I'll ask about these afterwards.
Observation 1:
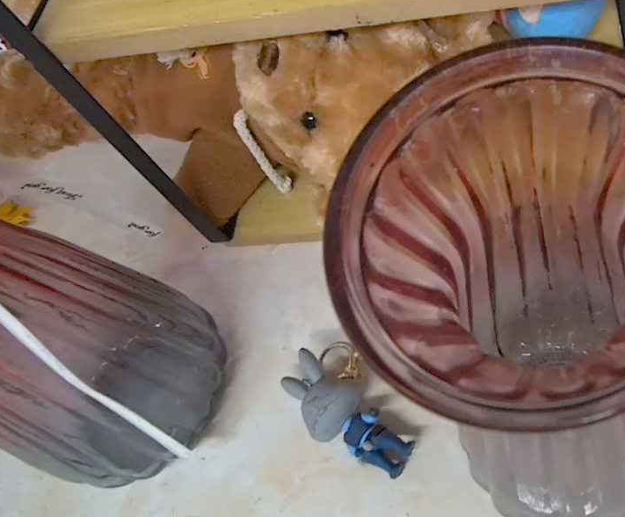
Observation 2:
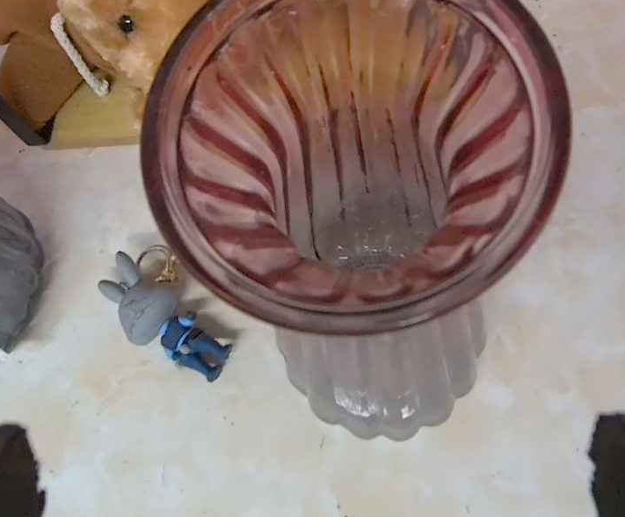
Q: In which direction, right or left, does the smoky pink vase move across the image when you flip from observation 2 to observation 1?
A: right
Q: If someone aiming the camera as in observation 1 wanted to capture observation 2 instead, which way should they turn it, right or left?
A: right
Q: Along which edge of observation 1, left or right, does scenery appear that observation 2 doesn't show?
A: left
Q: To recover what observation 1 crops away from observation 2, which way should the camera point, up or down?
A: down
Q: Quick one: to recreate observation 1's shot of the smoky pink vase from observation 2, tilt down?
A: no
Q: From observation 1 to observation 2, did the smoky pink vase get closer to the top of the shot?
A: yes
